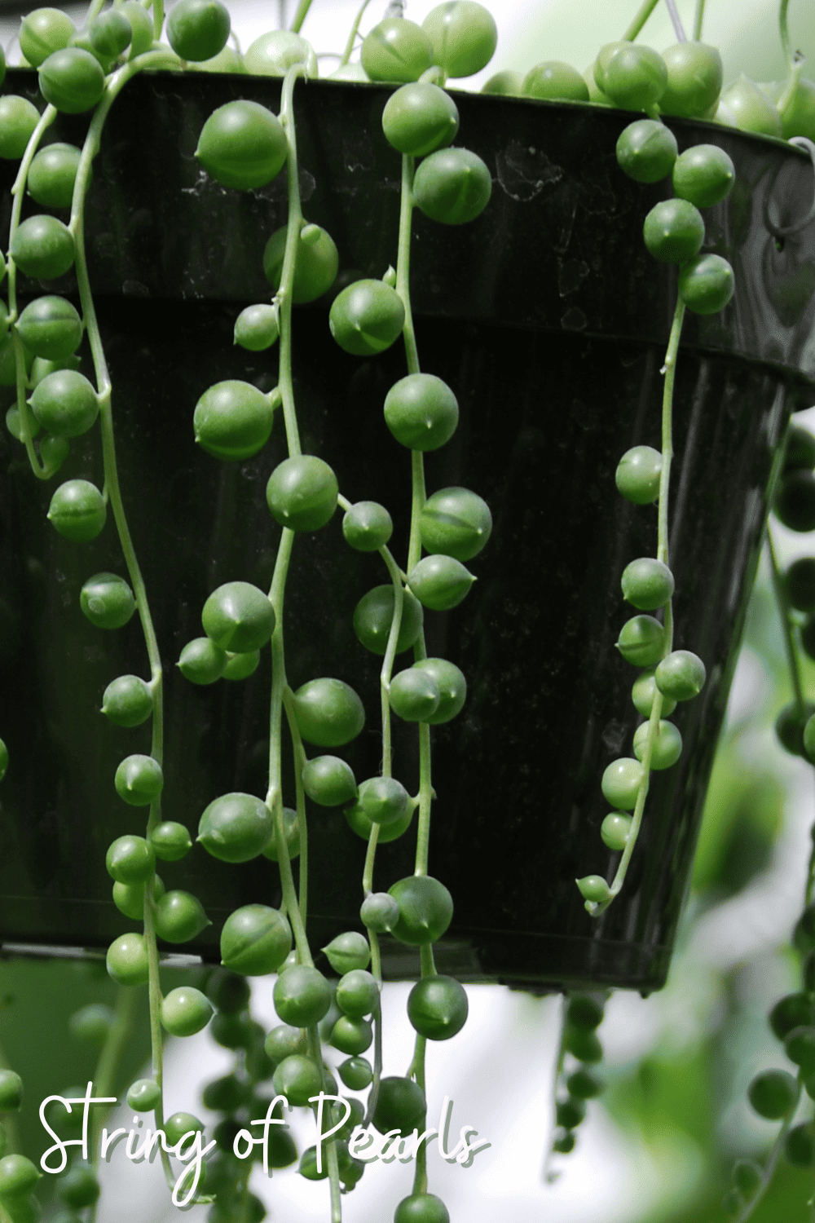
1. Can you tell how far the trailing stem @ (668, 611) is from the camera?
About 201 mm
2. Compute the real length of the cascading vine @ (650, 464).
About 95 mm
